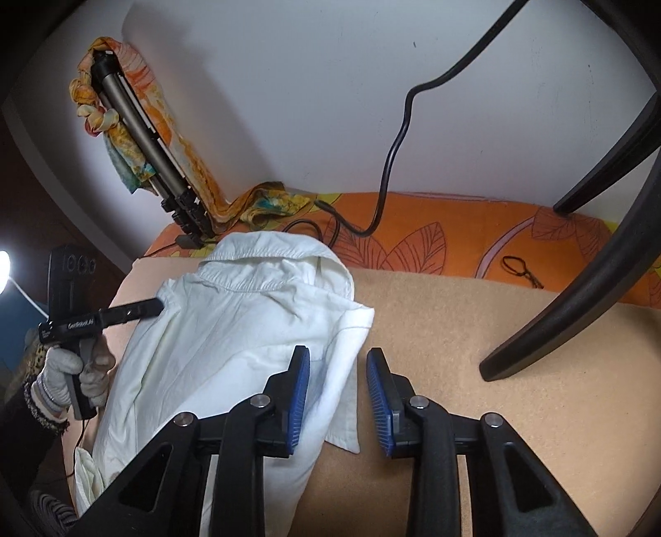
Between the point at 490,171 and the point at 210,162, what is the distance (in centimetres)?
31.2

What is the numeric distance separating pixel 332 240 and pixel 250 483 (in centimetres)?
17.6

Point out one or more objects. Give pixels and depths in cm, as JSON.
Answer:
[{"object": "white shirt", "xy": [231, 326], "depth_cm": 17.3}, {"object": "beige blanket", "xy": [475, 331], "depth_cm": 12.3}]

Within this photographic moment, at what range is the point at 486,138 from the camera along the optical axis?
0.137 meters

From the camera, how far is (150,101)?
0.168 meters

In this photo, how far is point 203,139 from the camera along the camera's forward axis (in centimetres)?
23.8

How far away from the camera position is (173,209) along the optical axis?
0.965 ft

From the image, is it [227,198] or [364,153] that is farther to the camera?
[227,198]

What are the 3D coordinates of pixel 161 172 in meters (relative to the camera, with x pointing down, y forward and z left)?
(-0.131, 0.231, 0.201)

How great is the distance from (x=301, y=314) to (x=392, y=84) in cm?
17.6

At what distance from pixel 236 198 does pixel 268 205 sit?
8.4 cm

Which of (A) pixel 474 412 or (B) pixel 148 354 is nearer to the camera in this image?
(A) pixel 474 412

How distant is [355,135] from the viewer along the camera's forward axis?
0.187 m

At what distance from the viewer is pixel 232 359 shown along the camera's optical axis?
0.151m

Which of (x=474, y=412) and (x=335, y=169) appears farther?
(x=335, y=169)

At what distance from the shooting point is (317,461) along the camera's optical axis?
0.366ft

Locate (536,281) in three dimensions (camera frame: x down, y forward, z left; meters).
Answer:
(-0.001, 0.121, -0.129)

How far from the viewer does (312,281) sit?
0.588 feet
